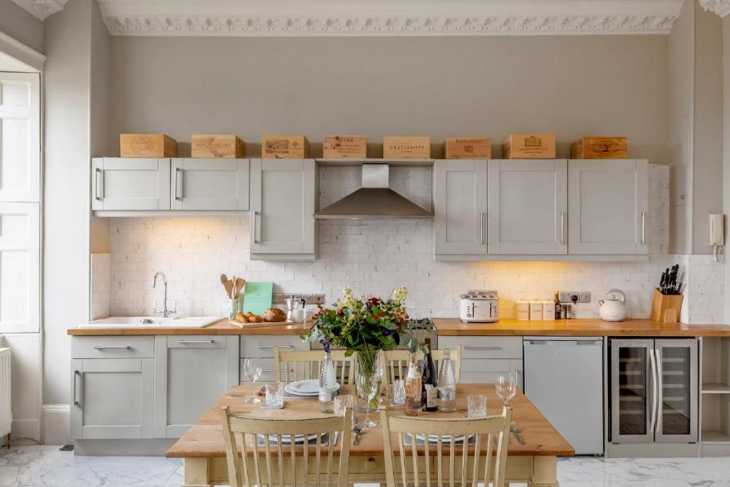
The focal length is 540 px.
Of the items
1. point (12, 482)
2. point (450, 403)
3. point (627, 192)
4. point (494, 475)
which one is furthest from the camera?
point (627, 192)

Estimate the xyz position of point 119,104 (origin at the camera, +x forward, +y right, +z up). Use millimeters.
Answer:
(4696, -2100, 1183)

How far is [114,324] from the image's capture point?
4176 mm

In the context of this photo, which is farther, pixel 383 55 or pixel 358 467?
pixel 383 55

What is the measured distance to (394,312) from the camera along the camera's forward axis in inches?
98.3

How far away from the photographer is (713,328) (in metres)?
4.09

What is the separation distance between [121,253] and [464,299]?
2923 mm

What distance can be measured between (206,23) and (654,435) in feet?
15.8

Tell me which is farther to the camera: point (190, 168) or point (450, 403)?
point (190, 168)

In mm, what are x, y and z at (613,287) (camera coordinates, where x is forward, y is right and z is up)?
(4621, 2129, -377)

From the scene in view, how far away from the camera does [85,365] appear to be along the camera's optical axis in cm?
404

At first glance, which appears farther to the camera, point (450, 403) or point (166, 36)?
point (166, 36)

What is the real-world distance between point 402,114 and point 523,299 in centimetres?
189

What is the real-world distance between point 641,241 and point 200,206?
3.51m

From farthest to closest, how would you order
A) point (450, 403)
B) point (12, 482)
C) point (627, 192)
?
point (627, 192)
point (12, 482)
point (450, 403)

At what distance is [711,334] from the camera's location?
3.98 meters

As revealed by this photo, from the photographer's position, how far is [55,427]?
14.1 feet

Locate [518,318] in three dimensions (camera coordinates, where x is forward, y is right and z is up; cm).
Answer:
(456, 130, -63)

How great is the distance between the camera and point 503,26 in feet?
15.1

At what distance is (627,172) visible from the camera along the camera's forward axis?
428cm

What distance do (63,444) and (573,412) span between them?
393cm

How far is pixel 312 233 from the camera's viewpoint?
4321mm

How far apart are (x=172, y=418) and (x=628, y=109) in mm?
4447
